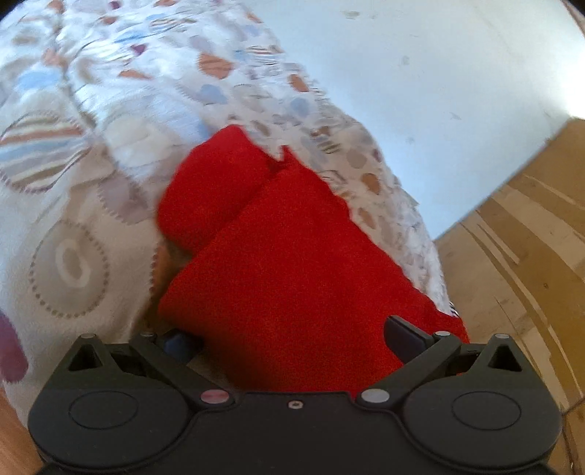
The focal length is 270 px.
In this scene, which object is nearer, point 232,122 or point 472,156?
point 232,122

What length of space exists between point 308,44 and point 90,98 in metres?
1.481

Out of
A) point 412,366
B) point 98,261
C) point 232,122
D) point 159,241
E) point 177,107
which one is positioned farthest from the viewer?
point 232,122

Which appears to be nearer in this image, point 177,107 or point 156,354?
point 156,354

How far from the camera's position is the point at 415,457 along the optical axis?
0.127 feet

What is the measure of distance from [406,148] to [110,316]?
162.9 centimetres

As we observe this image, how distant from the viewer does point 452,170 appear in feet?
4.681

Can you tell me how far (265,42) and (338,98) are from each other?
87.9cm

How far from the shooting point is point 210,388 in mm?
64

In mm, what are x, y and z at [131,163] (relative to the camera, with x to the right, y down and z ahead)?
(-125, -68, 171)

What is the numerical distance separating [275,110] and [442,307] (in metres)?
0.580

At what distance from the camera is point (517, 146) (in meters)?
1.249

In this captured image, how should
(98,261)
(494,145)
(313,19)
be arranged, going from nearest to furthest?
1. (98,261)
2. (313,19)
3. (494,145)

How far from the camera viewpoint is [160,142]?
0.644 feet

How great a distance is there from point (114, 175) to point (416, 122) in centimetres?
159.4

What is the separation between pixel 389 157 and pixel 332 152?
105.5 cm

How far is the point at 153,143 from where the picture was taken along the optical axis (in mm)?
191

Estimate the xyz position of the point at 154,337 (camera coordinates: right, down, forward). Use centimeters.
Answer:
(-5.6, 3.3, 9.3)

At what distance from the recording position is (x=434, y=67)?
3.780 feet

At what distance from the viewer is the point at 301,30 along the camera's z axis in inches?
45.76

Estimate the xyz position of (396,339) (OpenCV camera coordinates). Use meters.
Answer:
(0.049, 0.042, 0.124)

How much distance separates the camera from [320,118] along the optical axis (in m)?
0.588
